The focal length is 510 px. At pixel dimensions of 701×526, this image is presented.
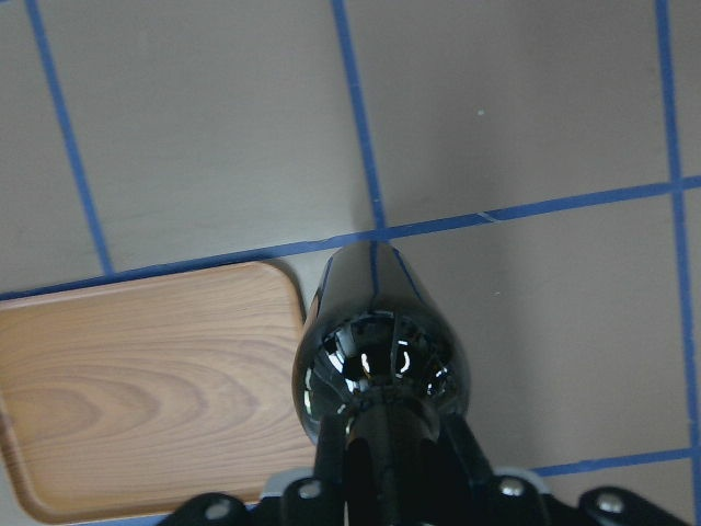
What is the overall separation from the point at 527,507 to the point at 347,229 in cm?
34.0

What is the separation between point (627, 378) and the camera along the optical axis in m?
0.45

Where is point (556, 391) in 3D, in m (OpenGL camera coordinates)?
(0.182, -0.113, -0.454)

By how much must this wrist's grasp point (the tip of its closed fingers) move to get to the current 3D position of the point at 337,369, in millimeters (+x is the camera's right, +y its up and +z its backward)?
(-18, 18, -32)

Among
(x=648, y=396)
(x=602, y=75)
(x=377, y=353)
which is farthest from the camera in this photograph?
(x=648, y=396)

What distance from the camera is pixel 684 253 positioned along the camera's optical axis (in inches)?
16.77

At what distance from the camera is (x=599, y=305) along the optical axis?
43.7 centimetres

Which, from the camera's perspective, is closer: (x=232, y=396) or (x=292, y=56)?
(x=292, y=56)

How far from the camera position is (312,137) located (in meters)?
0.42

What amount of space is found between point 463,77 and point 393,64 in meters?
0.06

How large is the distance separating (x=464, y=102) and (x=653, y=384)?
297 millimetres

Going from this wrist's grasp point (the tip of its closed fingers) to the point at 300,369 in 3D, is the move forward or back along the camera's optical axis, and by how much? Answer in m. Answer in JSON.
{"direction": "forward", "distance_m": 0.042}

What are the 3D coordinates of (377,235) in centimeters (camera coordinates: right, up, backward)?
(2.0, 2.6, -43.4)

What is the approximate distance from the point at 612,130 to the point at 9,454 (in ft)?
2.02

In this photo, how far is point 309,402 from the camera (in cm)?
19.7

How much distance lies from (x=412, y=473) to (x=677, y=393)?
42.1cm

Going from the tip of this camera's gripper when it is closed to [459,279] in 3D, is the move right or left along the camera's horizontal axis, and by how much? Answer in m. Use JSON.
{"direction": "right", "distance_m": 0.079}

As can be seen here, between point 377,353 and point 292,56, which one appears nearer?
point 377,353

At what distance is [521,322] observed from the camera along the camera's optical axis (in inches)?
17.44

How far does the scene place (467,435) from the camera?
0.470ft

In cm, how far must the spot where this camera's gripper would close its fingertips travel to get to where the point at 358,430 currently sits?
1.2

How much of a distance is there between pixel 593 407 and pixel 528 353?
0.257 ft

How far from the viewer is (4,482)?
49.3 centimetres

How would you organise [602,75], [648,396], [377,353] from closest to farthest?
[377,353] < [602,75] < [648,396]

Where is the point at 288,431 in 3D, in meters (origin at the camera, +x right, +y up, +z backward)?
(-0.060, -0.154, -0.470)

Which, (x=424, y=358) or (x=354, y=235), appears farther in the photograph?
(x=354, y=235)

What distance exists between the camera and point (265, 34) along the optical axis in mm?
408
